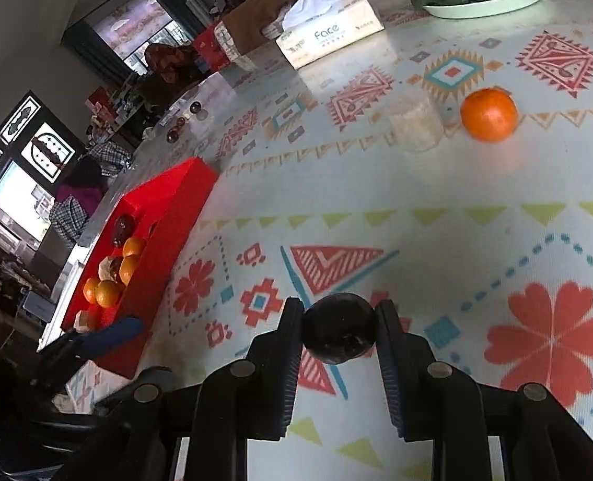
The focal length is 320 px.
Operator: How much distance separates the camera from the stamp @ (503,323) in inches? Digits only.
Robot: No stamp in view.
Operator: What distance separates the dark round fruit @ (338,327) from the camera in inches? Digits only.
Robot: 4.2
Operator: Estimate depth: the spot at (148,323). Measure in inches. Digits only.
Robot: 10.3
